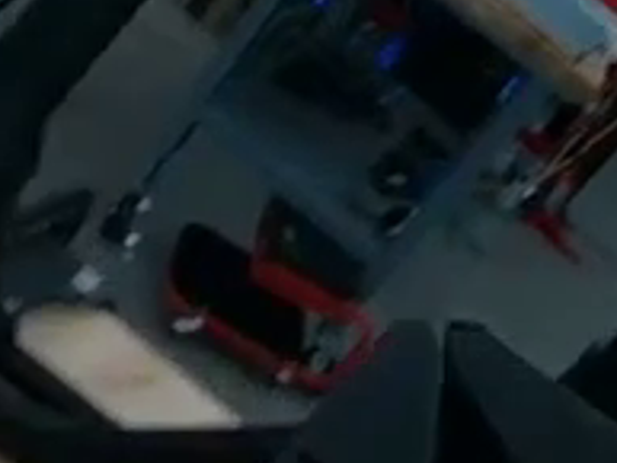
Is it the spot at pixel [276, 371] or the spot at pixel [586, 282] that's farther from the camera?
the spot at pixel [586, 282]
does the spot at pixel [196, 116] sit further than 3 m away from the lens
no
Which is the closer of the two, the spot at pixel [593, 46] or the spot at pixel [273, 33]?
the spot at pixel [593, 46]
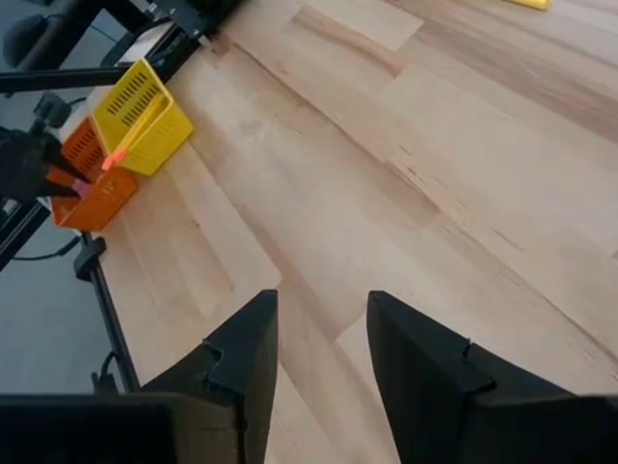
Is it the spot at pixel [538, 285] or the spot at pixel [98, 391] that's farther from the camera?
the spot at pixel [98, 391]
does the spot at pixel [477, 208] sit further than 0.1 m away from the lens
yes
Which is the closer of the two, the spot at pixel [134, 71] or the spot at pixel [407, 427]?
the spot at pixel [407, 427]
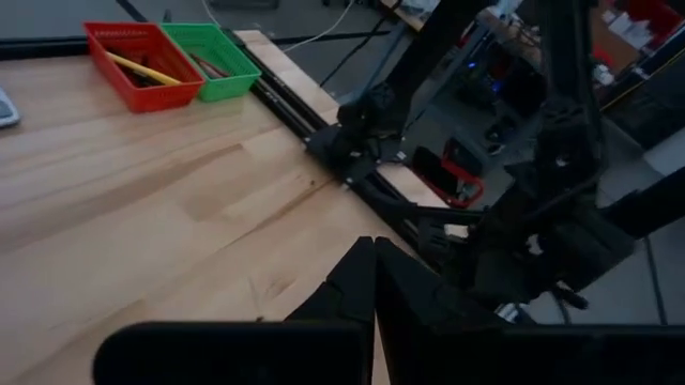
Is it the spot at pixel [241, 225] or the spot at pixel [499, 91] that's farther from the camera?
the spot at pixel [499, 91]
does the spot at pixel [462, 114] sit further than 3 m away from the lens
no
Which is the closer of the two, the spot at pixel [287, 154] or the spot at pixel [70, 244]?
the spot at pixel [70, 244]
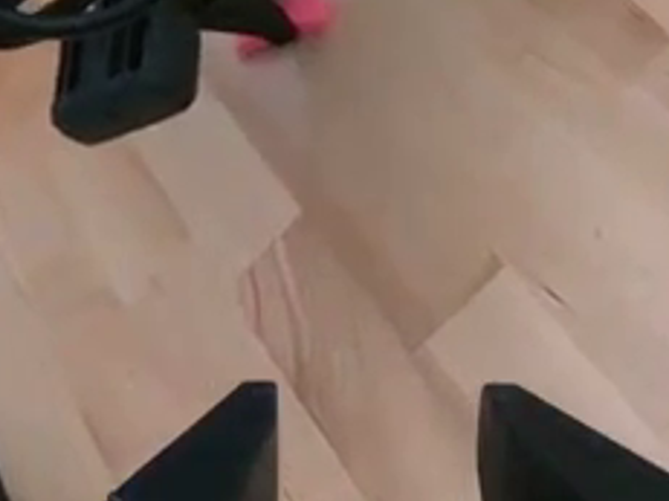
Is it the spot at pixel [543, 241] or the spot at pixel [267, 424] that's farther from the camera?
the spot at pixel [543, 241]
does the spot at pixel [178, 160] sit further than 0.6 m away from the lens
no
